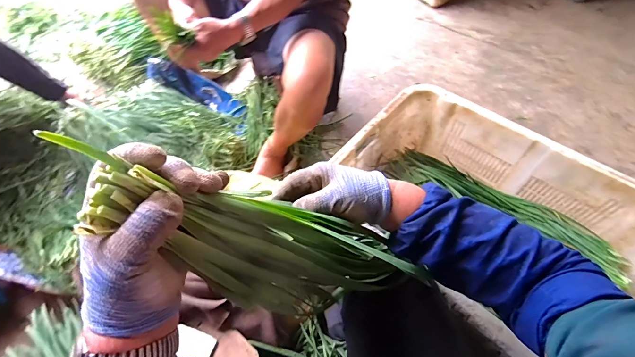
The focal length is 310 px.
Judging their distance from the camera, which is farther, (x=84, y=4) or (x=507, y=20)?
(x=84, y=4)

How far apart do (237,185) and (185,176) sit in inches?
25.23

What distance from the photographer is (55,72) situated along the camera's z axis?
4.884 feet

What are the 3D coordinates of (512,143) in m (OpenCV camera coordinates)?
(0.466, -0.084, 0.750)

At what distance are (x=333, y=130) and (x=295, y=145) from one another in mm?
195

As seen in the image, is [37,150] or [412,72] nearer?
[37,150]

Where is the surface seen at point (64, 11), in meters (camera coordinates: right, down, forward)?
(-1.433, -0.951, 1.793)

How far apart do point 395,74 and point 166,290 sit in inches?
53.47

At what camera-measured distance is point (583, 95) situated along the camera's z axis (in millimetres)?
1247

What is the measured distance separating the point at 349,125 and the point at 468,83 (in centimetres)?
56.3

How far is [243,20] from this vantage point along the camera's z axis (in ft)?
2.362

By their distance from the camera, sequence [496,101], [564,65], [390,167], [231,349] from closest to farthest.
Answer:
1. [231,349]
2. [390,167]
3. [496,101]
4. [564,65]

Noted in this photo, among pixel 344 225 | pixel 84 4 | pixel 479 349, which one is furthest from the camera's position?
pixel 84 4

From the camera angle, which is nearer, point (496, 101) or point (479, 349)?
point (479, 349)

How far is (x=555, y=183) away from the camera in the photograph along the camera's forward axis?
2.449ft

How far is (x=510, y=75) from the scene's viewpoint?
1.361 m

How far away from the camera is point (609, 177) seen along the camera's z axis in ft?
2.140

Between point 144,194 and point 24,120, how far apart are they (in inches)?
54.04

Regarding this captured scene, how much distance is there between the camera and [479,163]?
34.06 inches

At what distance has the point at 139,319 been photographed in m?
0.230

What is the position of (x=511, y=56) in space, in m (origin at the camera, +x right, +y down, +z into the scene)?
(0.886, -0.559, 1.431)

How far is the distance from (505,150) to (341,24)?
1.911ft

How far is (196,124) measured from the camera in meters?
1.121
